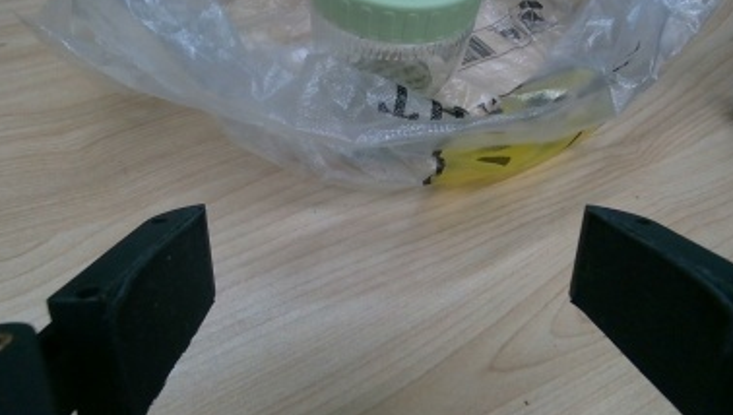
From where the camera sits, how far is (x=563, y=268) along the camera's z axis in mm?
205

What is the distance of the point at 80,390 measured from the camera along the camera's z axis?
0.204 ft

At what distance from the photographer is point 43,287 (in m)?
0.17

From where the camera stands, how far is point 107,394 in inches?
2.47

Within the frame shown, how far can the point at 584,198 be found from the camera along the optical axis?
0.23 metres
